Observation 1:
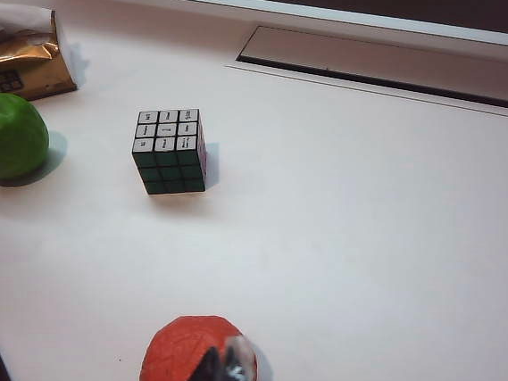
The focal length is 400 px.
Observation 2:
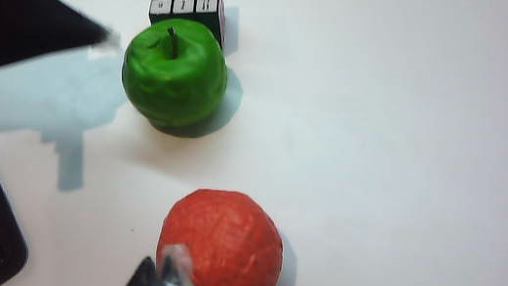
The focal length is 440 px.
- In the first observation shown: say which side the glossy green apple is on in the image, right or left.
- left
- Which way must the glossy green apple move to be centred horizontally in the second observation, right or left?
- right
